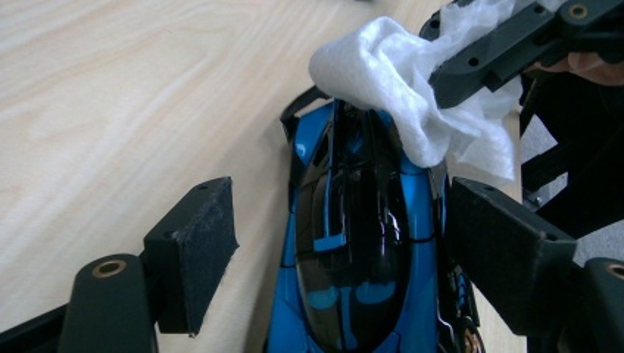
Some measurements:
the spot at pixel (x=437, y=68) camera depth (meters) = 0.099
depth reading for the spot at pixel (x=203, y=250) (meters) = 0.069
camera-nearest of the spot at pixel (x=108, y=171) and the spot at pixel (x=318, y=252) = spot at pixel (x=318, y=252)
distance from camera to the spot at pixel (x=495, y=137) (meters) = 0.109
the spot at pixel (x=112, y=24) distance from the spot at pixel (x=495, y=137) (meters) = 0.197
